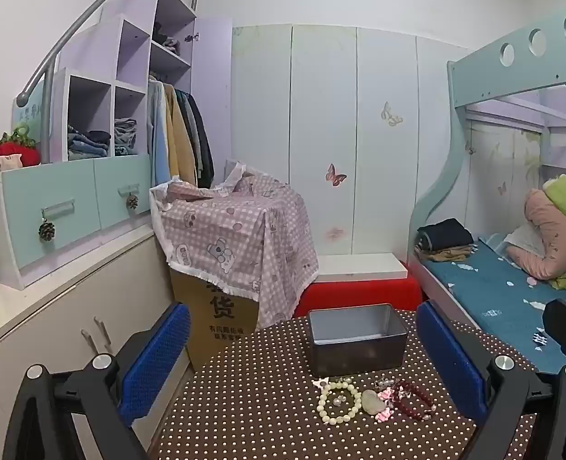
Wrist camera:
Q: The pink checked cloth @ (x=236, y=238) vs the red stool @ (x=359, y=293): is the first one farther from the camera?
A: No
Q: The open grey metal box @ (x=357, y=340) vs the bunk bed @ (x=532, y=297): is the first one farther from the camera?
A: No
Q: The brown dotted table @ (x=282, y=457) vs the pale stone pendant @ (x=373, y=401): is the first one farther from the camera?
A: No
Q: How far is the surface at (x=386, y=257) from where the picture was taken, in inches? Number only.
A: 66.5
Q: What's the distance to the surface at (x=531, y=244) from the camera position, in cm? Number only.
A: 114.7
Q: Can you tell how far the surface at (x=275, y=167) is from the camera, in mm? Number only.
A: 1681
